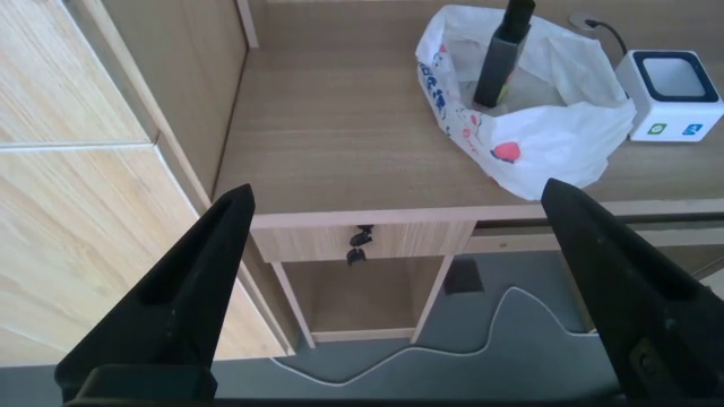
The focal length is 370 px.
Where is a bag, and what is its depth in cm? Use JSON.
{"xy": [532, 124], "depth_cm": 37.1}
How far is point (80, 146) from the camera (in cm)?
33.2
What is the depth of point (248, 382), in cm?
95.5
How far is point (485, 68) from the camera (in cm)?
49.5
